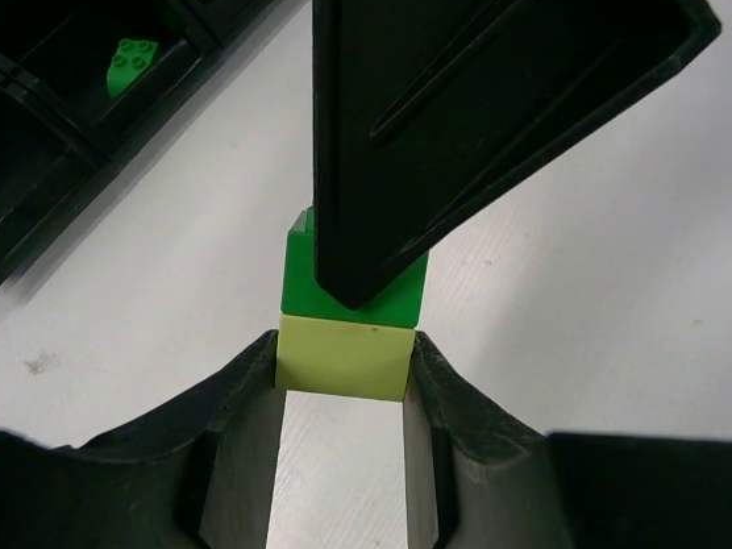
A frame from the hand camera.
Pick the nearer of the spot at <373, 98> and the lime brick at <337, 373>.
the spot at <373, 98>
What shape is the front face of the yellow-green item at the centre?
Roughly rectangular
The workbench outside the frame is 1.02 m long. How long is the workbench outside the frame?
1.02 m
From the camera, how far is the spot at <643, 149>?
36.2 centimetres
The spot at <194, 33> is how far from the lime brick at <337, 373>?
34.1 centimetres
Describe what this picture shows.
Black gripper fingers hold a yellow-green block joined to a green one above a pale surface, with another black part overlapping the green block and a black compartmented tray holding a green brick at the upper left.
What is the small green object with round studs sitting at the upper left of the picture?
It is a toy building brick.
